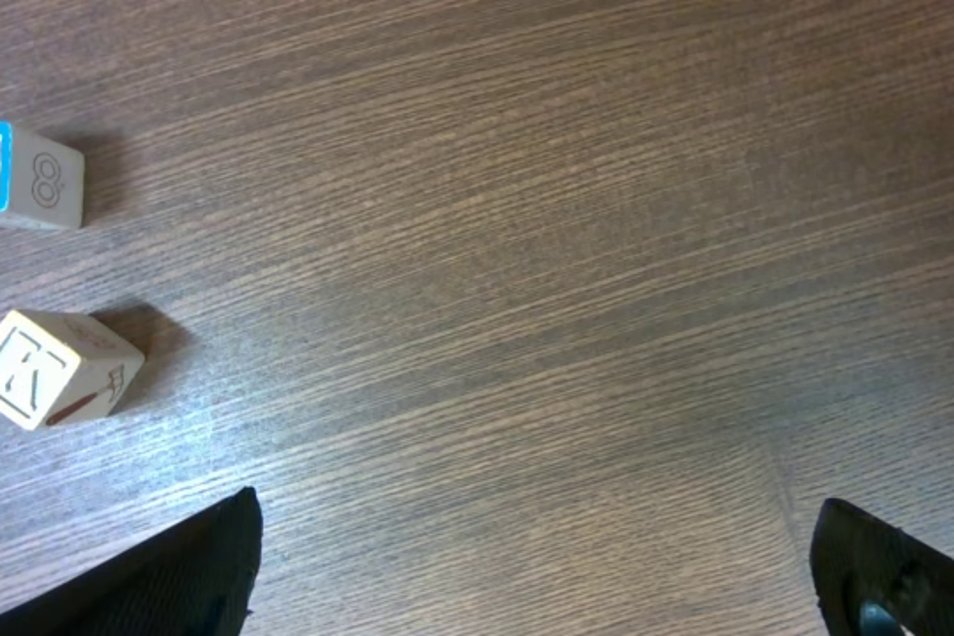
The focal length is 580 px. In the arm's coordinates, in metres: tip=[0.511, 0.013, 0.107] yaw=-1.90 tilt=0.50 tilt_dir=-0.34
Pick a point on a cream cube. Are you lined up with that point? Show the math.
Cream cube: pixel (57, 364)
Where the gripper would land: (536, 434)
Error right in the picture ~ -0.156 m
Error up in the picture ~ 0.025 m
Picture right, in the arm's axes = (cos(yaw), sin(yaw)) = (cos(-1.90), sin(-1.90)) = (-0.323, -0.946)
Picture up, in the arm's axes = (-sin(yaw), cos(yaw)) = (0.946, -0.323)
Move = error right * picture right + error up * picture up = -0.156 * (-0.323, -0.946) + 0.025 * (0.946, -0.323) = (0.074, 0.140) m
Goal = tip + move = (0.511, 0.013) + (0.074, 0.140) = (0.585, 0.153) m
Length of the move = sqrt(0.074**2 + 0.140**2) = 0.158 m
Lined up (within 0.02 m)? 0.158 >= 0.02, so no
